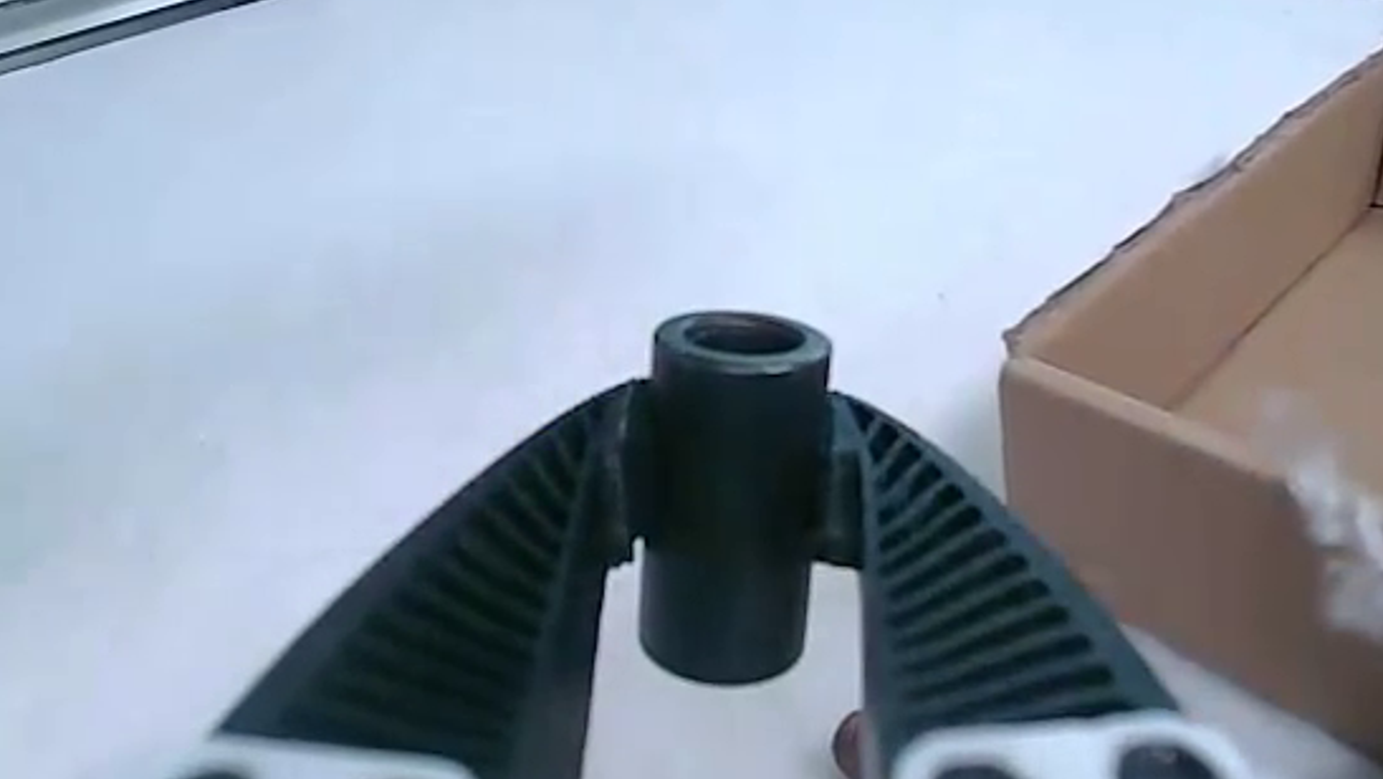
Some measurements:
Query: the black sleeve near <731, 542>, width
Round it. Use a full sentence.
Result: In reality, the black sleeve near <731, 542> is 2 cm wide.
Query: Give me the longest visible dimension of the black sleeve near <731, 542>. Round it. Use a full sentence.
Result: The estimate for the length of the black sleeve near <731, 542> is 4 cm.
Query: How far is the black sleeve near <731, 542> from where the picture was taken? Round it. Use a full sentence.
Result: From the look of it, the black sleeve near <731, 542> is 11 cm from the camera.
